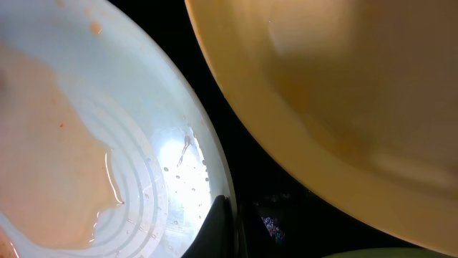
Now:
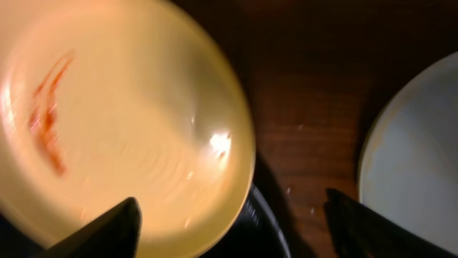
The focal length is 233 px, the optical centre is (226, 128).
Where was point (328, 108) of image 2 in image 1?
out of view
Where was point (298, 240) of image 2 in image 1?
out of view
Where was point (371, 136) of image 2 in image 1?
out of view
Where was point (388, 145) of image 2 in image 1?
out of view
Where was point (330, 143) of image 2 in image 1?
out of view
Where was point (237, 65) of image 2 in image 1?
out of view
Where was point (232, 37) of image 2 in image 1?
out of view
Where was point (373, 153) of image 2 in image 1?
out of view
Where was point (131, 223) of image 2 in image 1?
on the gripper
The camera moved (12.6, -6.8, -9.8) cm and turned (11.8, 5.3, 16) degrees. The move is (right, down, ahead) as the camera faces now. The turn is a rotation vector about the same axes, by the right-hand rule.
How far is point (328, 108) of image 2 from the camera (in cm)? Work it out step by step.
Match in image 1: out of view, so can't triangulate
Depth: about 17.3 cm
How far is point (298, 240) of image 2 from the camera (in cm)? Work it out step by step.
Match in image 1: out of view, so can't triangulate
Depth: about 18.5 cm
